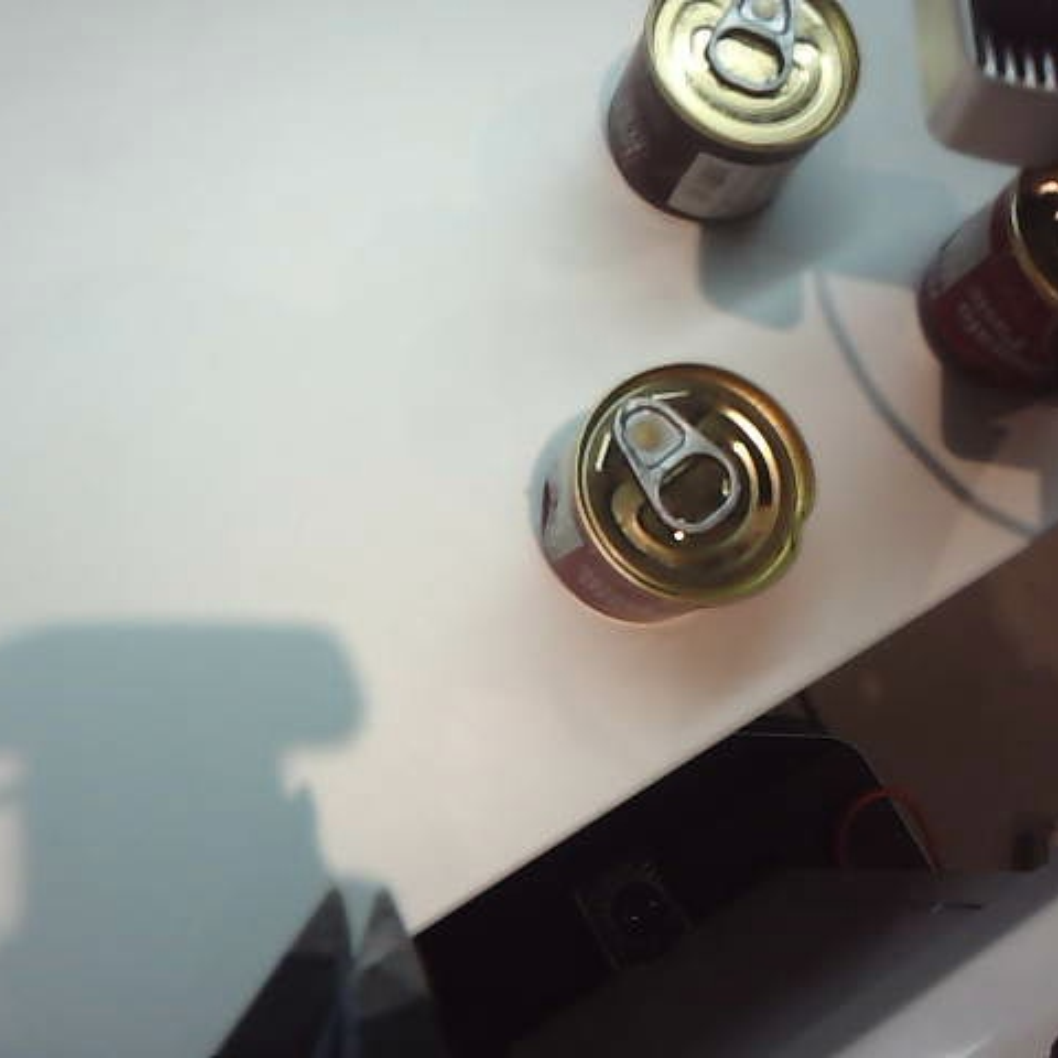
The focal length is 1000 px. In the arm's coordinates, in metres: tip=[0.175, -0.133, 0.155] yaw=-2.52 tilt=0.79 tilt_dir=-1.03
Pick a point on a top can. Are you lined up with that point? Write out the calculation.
Top can: pixel (759, 76)
Spot straight below the gripper: (356, 866)
Error right in the picture ≈ 0.086 m
Error up in the picture ≈ 0.184 m
Picture right, in the arm's axes = (cos(yaw), sin(yaw)) = (cos(-2.52), sin(-2.52)) = (-0.813, -0.582)
Picture up, in the arm's axes = (-sin(yaw), cos(yaw)) = (0.582, -0.813)
Move = error right × picture right + error up × picture up = 0.086 × (-0.813, -0.582) + 0.184 × (0.582, -0.813) = (0.037, -0.200) m
New position = tip + move = (0.175, -0.133) + (0.037, -0.200) = (0.212, -0.333) m
Distance to move = √(0.037² + (-0.200)²) = 0.203 m
Lined up (within 0.02 m)? 0.203 ≥ 0.02, so no
